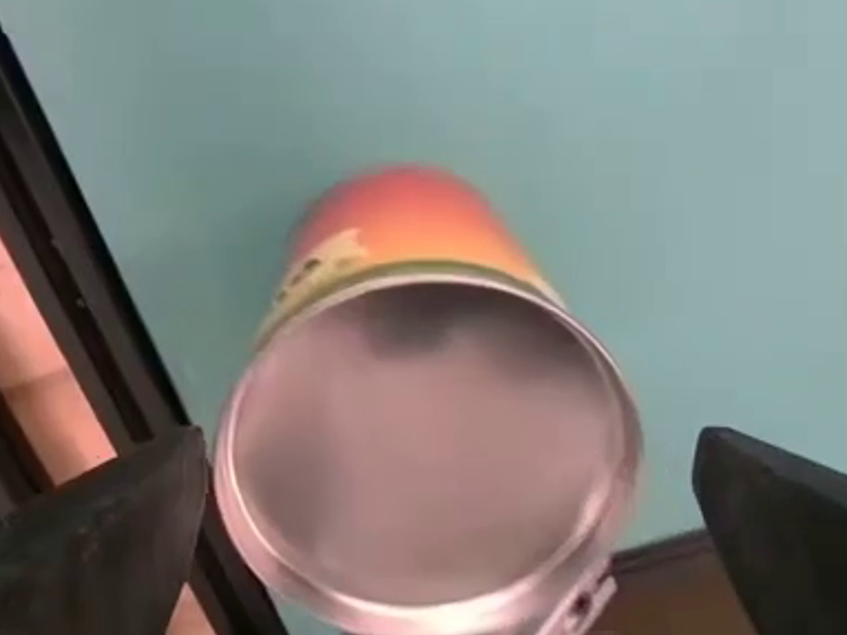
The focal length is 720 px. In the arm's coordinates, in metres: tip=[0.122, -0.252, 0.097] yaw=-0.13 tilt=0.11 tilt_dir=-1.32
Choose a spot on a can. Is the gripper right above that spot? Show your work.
Can: pixel (430, 439)
Going straight down, the gripper lands at: (448, 424)
Offset right in the image ≈ -0.003 m
Offset up in the image ≈ -0.002 m
Image right, in the arm's axes = (cos(yaw), sin(yaw)) = (cos(-0.13), sin(-0.13)) = (0.992, -0.130)
Image up, in the arm's axes = (-sin(yaw), cos(yaw)) = (0.130, 0.992)
Move = offset right × image right + offset up × image up = -0.003 × (0.992, -0.130) + (-0.002) × (0.130, 0.992) = (-0.003, -0.002) m
Goal = tip + move = (0.122, -0.252) + (-0.003, -0.002) = (0.119, -0.254) m
Distance to move = √((-0.003)² + (-0.002)²) = 0.004 m
Lined up (within 0.02 m)? 0.004 < 0.02, so yes
